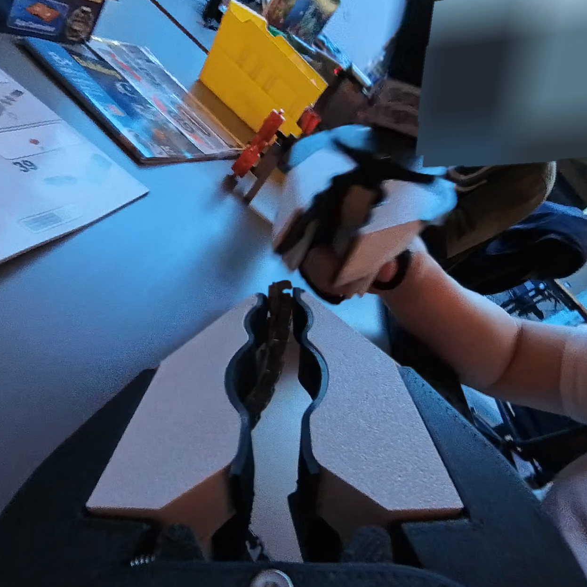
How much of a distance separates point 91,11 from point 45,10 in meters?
0.051

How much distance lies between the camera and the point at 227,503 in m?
0.068

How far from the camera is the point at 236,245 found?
1.056 ft

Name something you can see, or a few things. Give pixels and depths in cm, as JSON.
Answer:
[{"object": "dark brown toothed strip", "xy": [272, 348], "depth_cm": 14.0}]

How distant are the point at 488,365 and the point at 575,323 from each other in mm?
5303

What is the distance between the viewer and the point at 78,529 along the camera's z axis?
5.7 cm

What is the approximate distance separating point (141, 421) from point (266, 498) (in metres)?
0.121

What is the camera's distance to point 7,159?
206 mm

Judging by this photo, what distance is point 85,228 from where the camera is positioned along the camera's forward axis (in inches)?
8.42

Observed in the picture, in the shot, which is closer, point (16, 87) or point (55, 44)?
point (16, 87)

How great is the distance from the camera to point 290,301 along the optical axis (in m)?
0.139

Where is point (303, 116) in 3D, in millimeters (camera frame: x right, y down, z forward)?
(8, -147, 343)

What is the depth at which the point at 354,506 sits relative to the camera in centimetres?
6.3

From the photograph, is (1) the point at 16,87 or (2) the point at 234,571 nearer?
(2) the point at 234,571

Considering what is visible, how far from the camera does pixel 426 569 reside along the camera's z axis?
53 millimetres

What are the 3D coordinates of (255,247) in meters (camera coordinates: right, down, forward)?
(-0.034, -0.038, 0.343)

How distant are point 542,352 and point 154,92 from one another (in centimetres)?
49.4

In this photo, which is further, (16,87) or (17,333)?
(16,87)
